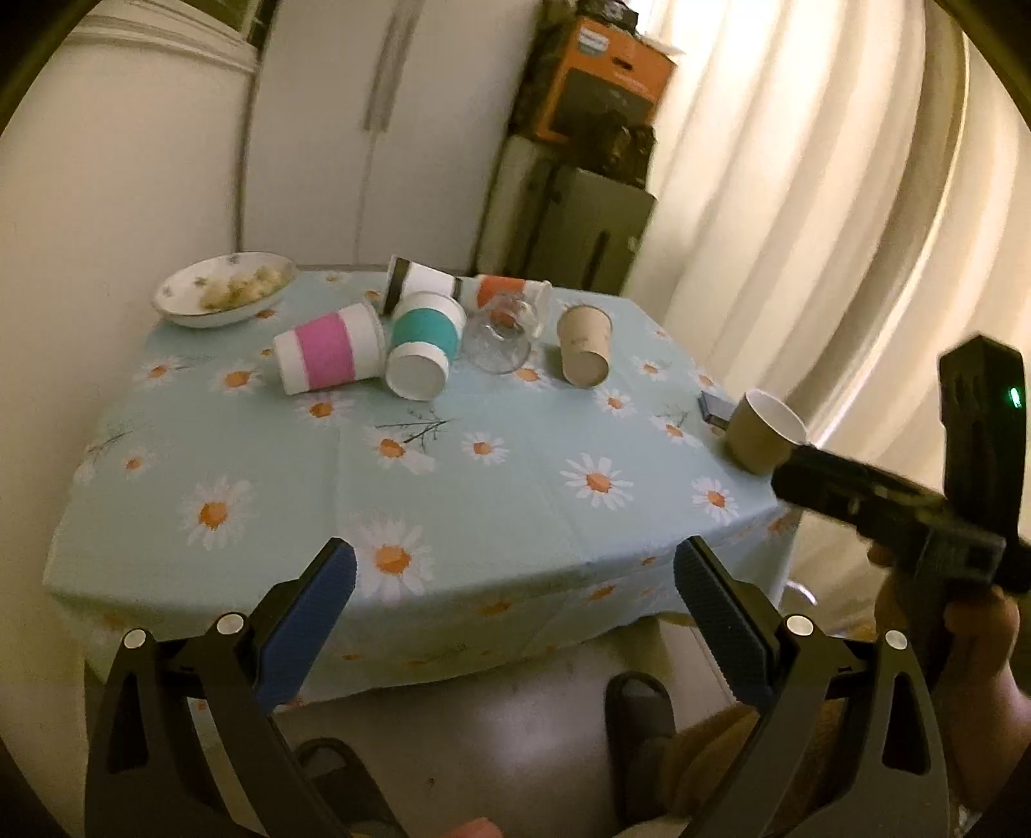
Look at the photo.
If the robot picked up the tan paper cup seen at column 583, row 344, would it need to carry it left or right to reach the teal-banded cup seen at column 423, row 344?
left
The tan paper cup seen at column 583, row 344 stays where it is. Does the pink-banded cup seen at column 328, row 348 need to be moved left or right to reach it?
right
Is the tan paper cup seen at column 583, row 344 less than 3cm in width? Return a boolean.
false
